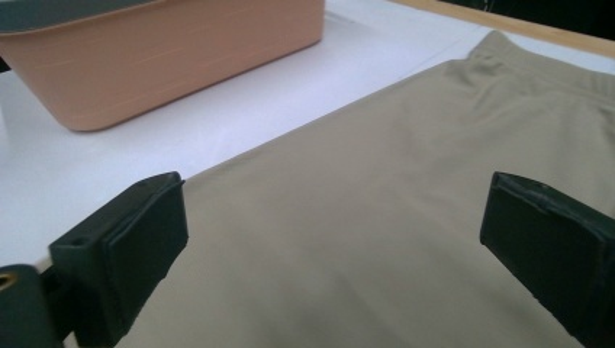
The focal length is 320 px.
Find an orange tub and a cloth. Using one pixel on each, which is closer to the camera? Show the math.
Orange tub: at (108, 63), depth ≈ 20.2 cm
Cloth: at (335, 258), depth ≈ 15.0 cm
Compare the depths: 15.0 < 20.2
Answer: cloth
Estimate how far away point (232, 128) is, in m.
0.225
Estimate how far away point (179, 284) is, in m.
0.143
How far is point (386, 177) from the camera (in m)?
0.186
